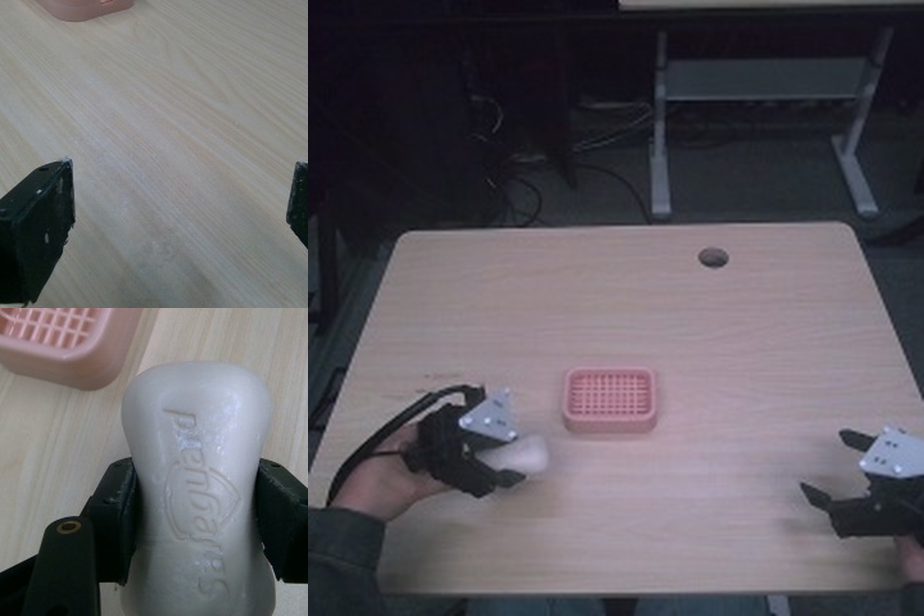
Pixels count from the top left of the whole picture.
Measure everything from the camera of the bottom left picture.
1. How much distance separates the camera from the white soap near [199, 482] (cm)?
7.1cm
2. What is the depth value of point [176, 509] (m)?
0.071m
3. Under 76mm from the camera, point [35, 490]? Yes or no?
no
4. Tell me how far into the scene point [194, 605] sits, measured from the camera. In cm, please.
6.7cm
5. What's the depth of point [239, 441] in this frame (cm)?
7.3cm
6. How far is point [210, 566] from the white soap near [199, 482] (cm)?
2.1cm
